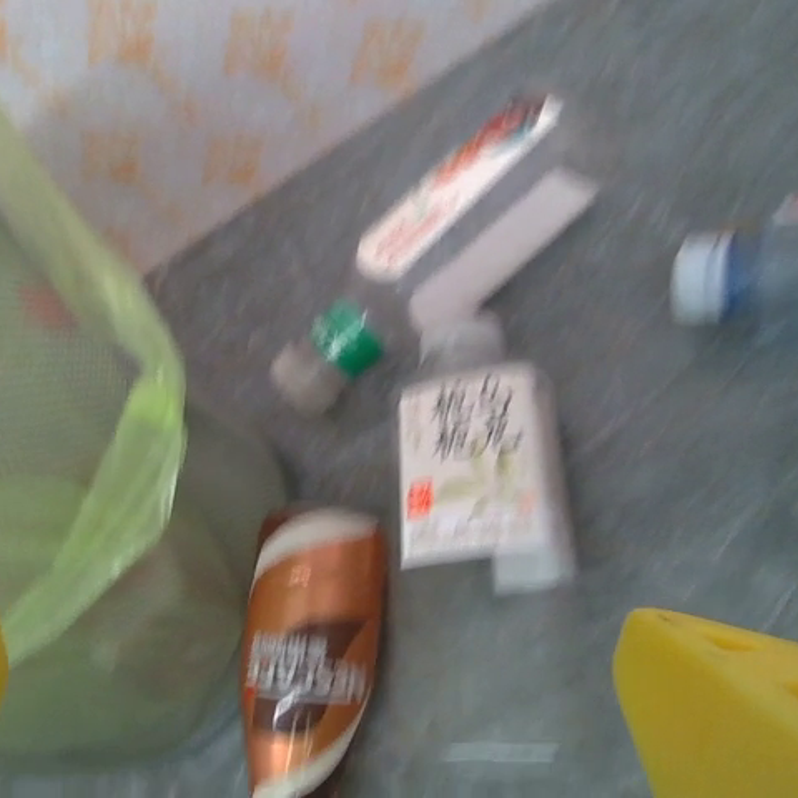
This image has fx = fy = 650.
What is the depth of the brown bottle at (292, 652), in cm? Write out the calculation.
Actual size ≈ 5.7 cm
Edge pixels: (243, 646), (377, 663)
Size in pixels = √((377 - 243)² + (663 - 646)²) = 135 px
Depth = focal length × actual size / size in pixels = 650 × 5.7 / 135 = 27.4 cm
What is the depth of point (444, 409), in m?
0.283
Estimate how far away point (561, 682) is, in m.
0.254
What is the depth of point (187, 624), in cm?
28.0
